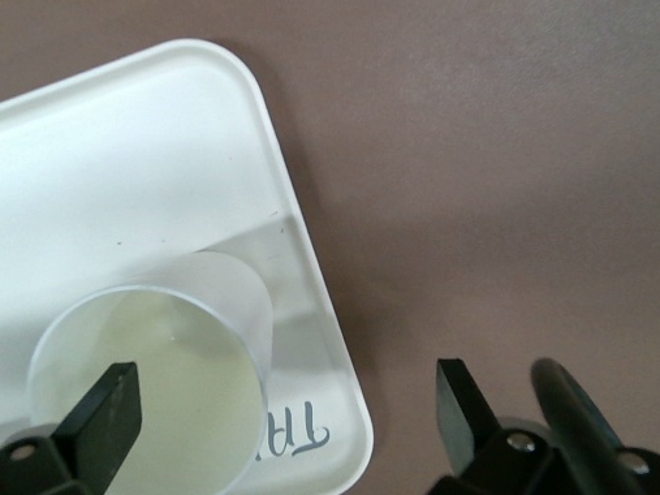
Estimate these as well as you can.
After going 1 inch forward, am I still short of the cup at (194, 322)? Yes
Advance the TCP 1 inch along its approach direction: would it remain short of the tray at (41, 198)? Yes
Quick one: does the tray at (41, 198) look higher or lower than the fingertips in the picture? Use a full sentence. The tray at (41, 198) is higher in the picture.
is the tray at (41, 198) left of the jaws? Yes
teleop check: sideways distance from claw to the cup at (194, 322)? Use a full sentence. Centering the tool tip on the cup at (194, 322) calls for a sideways translation of 1.8 inches to the left.
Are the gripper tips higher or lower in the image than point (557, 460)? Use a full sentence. The gripper tips are higher in the image.
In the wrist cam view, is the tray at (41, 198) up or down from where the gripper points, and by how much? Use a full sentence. The tool-frame vertical offset from the gripper line to the tray at (41, 198) comes out to 1.7 inches up.
